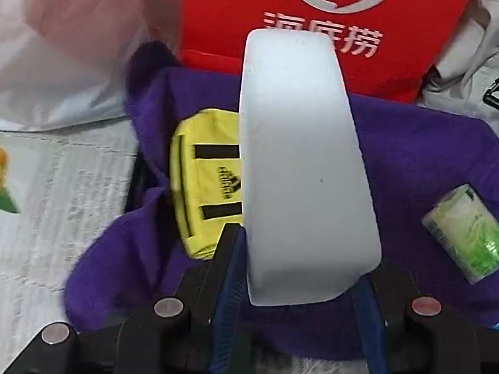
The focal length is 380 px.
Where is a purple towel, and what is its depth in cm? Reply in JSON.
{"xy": [420, 153], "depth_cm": 35.5}
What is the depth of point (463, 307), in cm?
25.6
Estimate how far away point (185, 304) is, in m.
0.075
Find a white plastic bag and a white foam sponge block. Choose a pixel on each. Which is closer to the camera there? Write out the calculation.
White plastic bag: at (13, 22), depth: about 16.6 cm
White foam sponge block: at (313, 240), depth: about 9.2 cm
Compare the depths: 9.2 < 16.6
Closer to the camera: white foam sponge block
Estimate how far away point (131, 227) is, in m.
0.213
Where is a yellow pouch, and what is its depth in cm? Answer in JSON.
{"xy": [206, 139], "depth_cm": 27.5}
